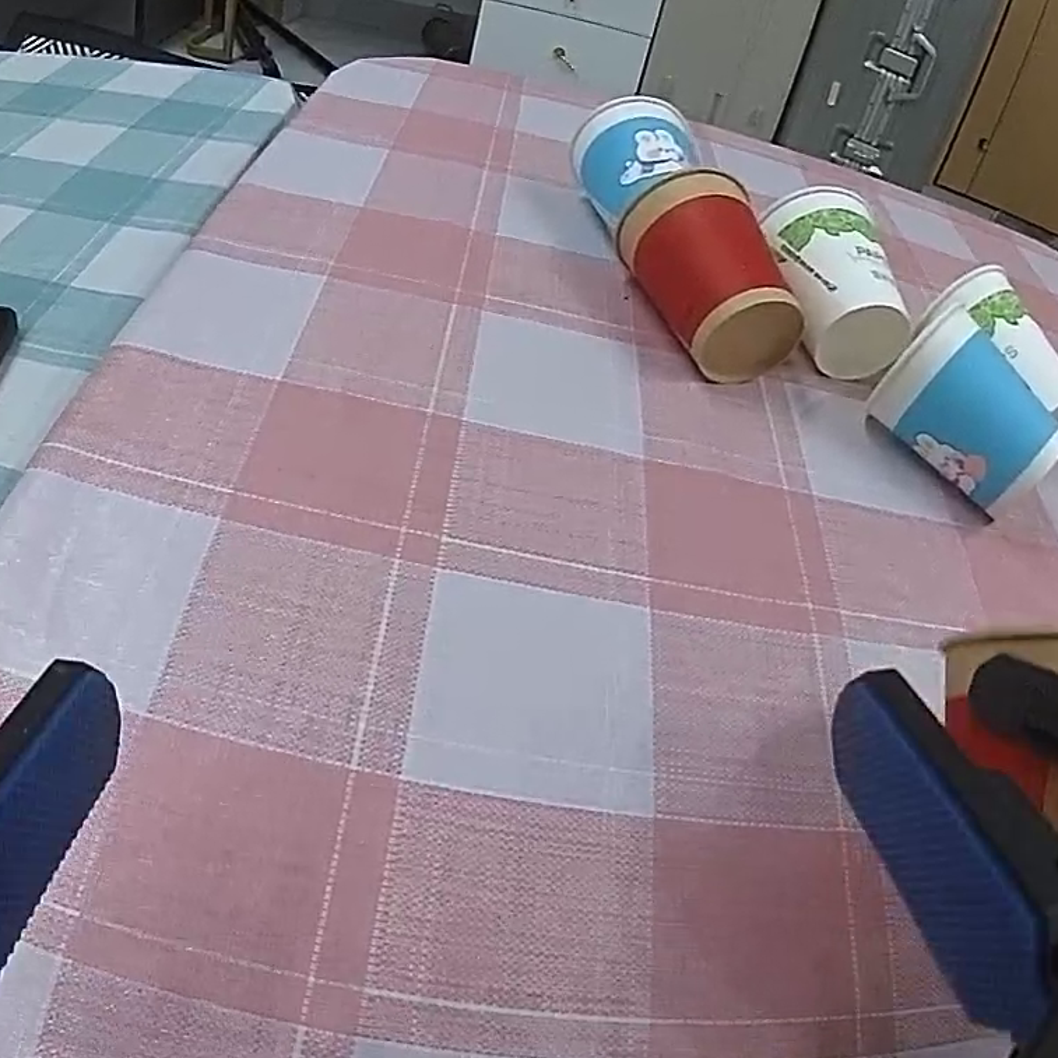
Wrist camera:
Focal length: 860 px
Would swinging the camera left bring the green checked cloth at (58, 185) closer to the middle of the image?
yes
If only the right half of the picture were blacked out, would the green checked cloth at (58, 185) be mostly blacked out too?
no
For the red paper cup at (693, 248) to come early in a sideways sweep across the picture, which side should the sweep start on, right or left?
right
